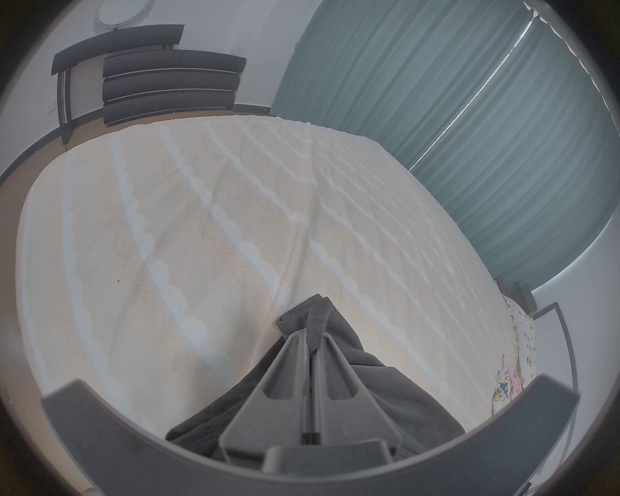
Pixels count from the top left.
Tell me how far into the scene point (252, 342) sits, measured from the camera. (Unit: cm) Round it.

11cm

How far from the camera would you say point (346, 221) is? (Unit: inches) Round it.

10in

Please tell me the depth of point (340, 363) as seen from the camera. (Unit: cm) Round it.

6cm

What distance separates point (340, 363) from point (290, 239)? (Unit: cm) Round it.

14cm

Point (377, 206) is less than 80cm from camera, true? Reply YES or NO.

YES

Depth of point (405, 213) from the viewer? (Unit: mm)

401mm

